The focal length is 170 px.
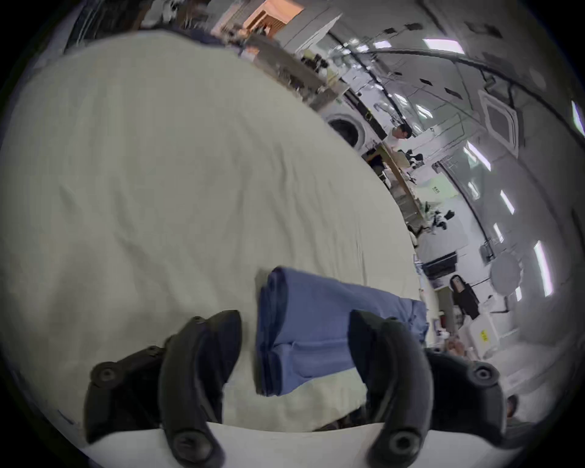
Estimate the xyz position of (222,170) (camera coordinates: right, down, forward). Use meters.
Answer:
(-0.083, -0.076, 0.184)

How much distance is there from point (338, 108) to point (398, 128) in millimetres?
1340

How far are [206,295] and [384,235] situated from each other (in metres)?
0.580

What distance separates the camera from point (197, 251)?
0.430 ft

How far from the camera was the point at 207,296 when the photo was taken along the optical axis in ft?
0.403

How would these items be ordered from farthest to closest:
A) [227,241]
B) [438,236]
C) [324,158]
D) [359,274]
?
[438,236], [324,158], [359,274], [227,241]

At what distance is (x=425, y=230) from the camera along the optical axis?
3474 millimetres

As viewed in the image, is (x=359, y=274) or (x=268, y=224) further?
(x=359, y=274)

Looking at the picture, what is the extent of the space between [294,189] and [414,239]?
4502 millimetres

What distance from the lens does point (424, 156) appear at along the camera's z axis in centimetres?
496.6

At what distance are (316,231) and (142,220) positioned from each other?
0.738ft

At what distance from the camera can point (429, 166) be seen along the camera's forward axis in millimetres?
5108

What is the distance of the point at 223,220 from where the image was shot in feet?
0.530

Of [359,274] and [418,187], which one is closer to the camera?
[359,274]

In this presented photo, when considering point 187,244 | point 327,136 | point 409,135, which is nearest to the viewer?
point 187,244

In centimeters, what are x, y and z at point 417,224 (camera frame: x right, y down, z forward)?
(323.4, -26.4, 373.9)

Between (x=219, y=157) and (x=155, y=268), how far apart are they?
5.85 inches

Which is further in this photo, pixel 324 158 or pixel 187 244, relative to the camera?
pixel 324 158

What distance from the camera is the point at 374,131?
1.247 m

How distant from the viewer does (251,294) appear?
151 millimetres

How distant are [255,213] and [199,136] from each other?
12.8 centimetres

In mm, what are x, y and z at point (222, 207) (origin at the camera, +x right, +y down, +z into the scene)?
(-71, -28, 167)

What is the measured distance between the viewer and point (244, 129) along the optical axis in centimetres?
24.9
